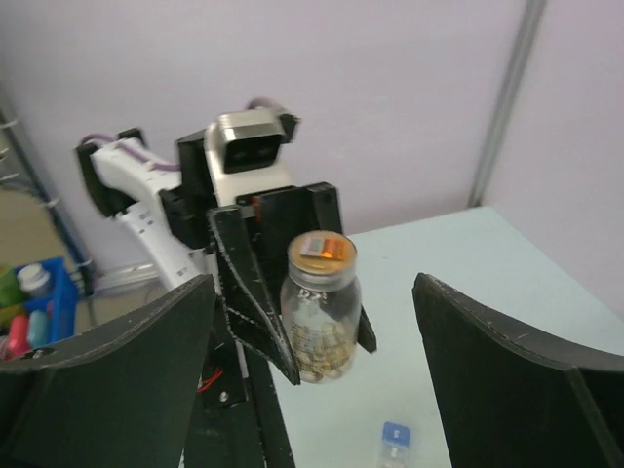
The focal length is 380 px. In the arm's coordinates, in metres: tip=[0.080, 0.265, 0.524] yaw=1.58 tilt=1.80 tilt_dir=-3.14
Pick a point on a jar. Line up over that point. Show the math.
Jar: pixel (322, 301)
Where the gripper would land: below the image
Error right in the image ~ 0.003 m
Error up in the image ~ 0.037 m
Image right, in the arm's axes = (cos(yaw), sin(yaw)) = (cos(1.58), sin(1.58)) = (-0.009, 1.000)
Image up, in the arm's axes = (-sin(yaw), cos(yaw)) = (-1.000, -0.009)
Move = error right * image right + error up * image up = 0.003 * (-0.009, 1.000) + 0.037 * (-1.000, -0.009) = (-0.037, 0.003) m
Goal = tip + move = (0.080, 0.265) + (-0.037, 0.003) = (0.043, 0.268) m
Length of the move = sqrt((-0.037)**2 + 0.003**2) = 0.037 m
Lined up before the move (within 0.02 m)? 0.037 >= 0.02, so no
